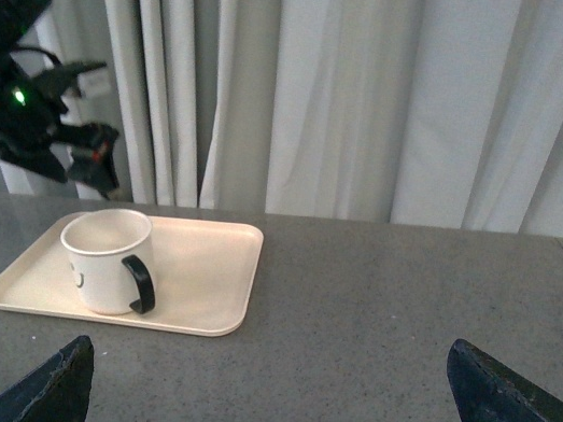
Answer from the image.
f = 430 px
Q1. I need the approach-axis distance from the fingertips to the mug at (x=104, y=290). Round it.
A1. around 29cm

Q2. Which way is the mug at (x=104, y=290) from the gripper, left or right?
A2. left

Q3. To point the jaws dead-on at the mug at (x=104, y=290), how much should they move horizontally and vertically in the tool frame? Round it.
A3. left: 15cm; down: 19cm

